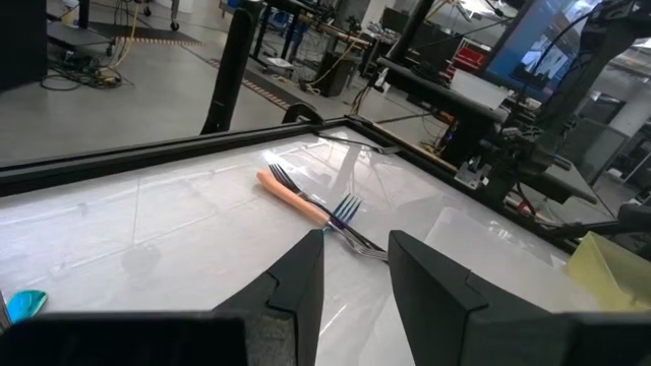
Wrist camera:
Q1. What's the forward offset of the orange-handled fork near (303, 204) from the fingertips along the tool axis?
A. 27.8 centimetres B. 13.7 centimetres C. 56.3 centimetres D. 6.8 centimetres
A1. A.

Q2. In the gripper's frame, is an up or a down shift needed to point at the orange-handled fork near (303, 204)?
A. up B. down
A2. B.

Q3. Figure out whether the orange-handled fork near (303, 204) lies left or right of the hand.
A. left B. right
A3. A.

